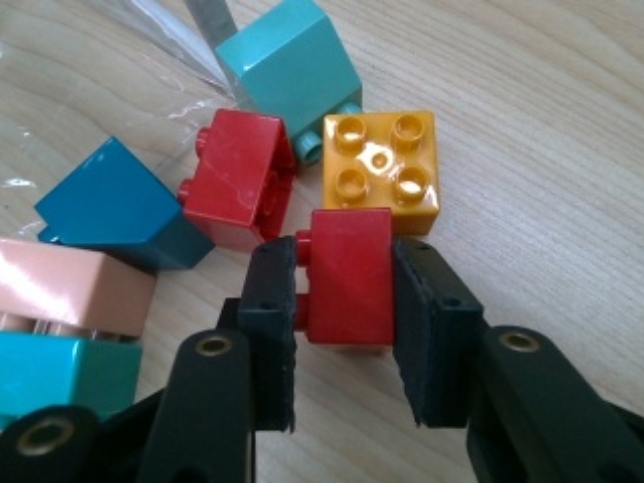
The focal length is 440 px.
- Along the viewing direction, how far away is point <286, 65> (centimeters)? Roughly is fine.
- 12 cm.
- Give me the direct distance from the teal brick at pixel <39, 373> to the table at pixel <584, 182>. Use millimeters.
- 159 mm.
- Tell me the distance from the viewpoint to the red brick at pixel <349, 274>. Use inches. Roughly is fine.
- 3 in.
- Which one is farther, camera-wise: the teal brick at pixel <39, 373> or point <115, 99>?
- Point <115, 99>.
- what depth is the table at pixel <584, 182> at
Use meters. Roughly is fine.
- 0.14 m.
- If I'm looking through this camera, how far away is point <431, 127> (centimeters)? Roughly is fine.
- 12 cm.
